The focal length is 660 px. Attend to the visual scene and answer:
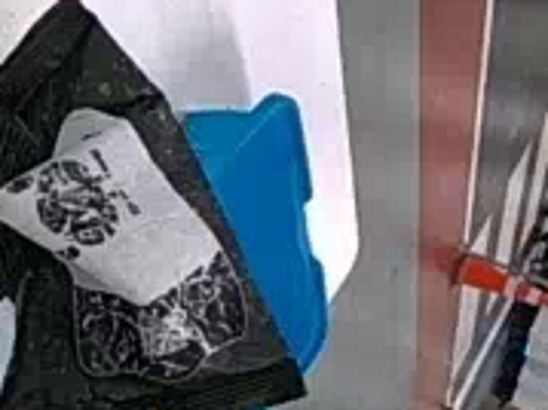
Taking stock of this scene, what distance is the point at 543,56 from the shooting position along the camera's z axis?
4.971 meters

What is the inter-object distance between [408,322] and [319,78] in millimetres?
3948

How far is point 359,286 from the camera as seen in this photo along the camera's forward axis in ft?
11.066

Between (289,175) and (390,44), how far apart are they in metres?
2.304

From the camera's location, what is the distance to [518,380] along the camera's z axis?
8091 millimetres

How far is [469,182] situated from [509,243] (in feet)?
7.540

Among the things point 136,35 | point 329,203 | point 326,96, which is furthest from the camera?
point 329,203

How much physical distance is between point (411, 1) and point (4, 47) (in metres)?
2.557

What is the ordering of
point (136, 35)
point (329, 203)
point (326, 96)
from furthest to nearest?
point (329, 203), point (326, 96), point (136, 35)

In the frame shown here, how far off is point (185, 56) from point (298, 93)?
0.565ft

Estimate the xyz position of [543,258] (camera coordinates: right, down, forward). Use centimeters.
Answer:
(310.9, 62.1, 778.1)

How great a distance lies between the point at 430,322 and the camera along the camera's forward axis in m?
4.871

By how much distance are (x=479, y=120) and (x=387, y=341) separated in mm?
1479

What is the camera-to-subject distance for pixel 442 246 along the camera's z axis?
4.421 m

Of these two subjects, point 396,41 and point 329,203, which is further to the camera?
point 396,41

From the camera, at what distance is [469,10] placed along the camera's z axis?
129.93 inches

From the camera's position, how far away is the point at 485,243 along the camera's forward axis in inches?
220.21

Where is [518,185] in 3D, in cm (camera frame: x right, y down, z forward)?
(212.9, -17.4, 585.8)

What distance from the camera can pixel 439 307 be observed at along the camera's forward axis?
496.5 cm

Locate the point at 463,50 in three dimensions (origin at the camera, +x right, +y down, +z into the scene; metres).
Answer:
(0.978, -0.803, 3.463)

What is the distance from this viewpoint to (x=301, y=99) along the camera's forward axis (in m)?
0.614

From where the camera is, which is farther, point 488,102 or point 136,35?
point 488,102
